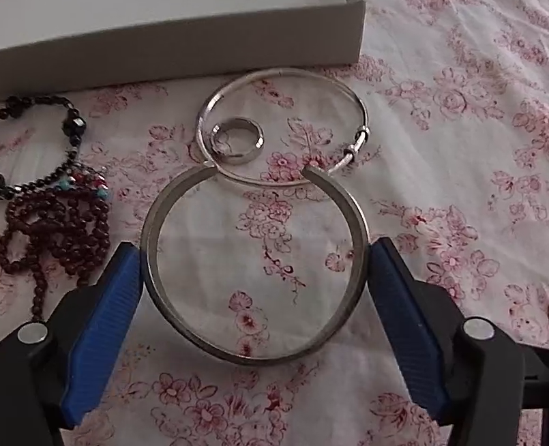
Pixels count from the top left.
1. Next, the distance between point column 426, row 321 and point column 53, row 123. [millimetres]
178 millimetres
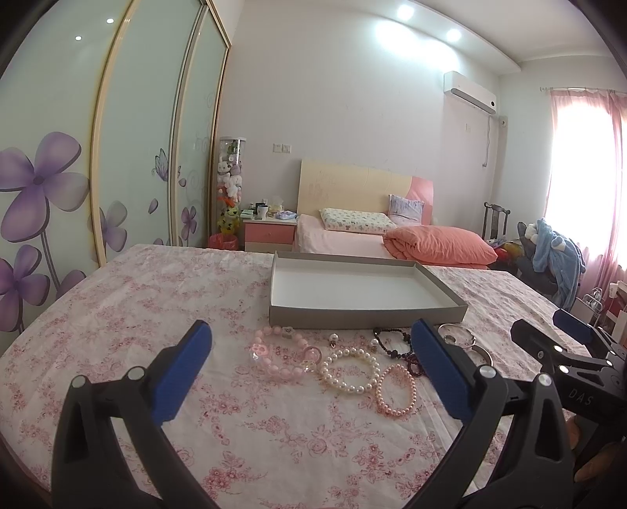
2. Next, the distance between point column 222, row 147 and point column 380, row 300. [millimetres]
2086 millimetres
